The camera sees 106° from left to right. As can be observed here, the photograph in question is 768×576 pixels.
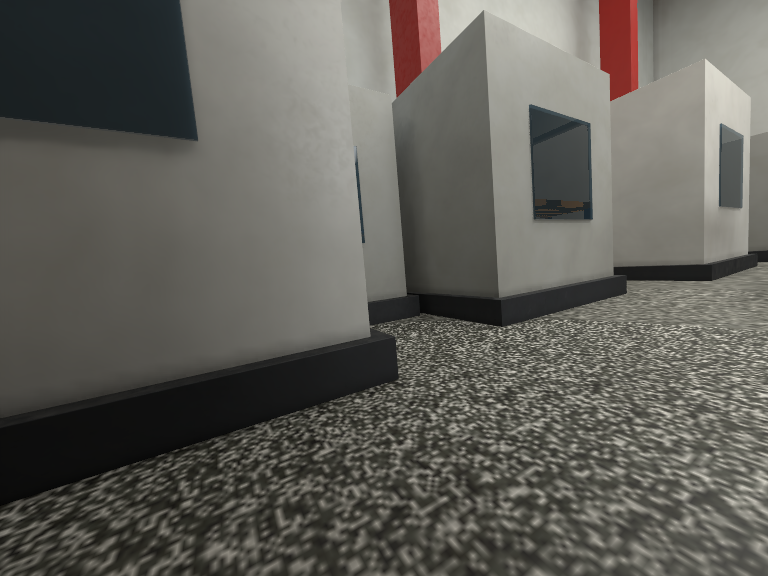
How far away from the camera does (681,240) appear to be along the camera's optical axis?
2.22 metres

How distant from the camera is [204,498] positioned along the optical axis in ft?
1.38

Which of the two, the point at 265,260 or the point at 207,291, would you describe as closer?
the point at 207,291

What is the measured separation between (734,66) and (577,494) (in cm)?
705.8

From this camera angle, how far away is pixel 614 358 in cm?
81.0

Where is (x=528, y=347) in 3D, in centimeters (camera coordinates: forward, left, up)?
(96.5, -48.2, -19.8)

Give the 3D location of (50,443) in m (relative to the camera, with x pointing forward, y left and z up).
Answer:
(0.464, 0.535, -0.249)

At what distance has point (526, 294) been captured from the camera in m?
1.35

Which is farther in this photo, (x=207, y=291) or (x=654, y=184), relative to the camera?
(x=654, y=184)

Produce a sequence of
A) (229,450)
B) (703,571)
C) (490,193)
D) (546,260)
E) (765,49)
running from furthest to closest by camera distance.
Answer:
(765,49) > (546,260) > (490,193) > (229,450) > (703,571)

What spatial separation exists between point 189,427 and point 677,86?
3.48 m

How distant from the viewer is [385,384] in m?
0.77

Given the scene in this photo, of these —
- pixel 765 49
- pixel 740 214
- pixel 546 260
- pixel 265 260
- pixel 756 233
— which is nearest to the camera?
pixel 265 260

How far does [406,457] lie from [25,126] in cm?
82.6

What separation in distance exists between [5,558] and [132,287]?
0.38 metres

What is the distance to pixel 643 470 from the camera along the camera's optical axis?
40.3 centimetres

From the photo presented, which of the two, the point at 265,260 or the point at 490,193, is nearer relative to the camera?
the point at 265,260

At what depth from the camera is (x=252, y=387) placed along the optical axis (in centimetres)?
61.0

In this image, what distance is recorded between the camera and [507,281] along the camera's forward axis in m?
1.35

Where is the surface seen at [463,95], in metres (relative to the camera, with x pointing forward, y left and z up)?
(1.366, -0.375, 0.908)

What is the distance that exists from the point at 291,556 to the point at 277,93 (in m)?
0.83

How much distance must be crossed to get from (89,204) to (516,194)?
145.5 cm

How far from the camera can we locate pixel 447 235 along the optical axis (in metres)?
1.57
